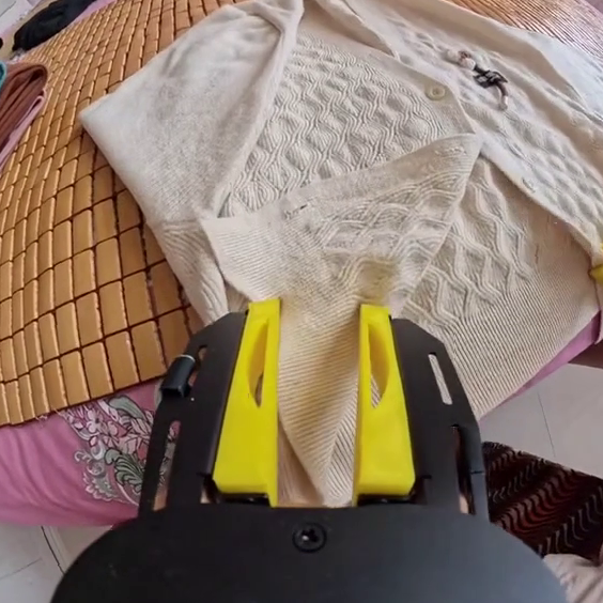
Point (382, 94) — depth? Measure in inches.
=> 8.5 in
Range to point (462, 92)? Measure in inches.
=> 8.7 in
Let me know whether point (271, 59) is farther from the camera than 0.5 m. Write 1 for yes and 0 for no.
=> 0
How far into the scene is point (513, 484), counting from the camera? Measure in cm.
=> 36.4 cm
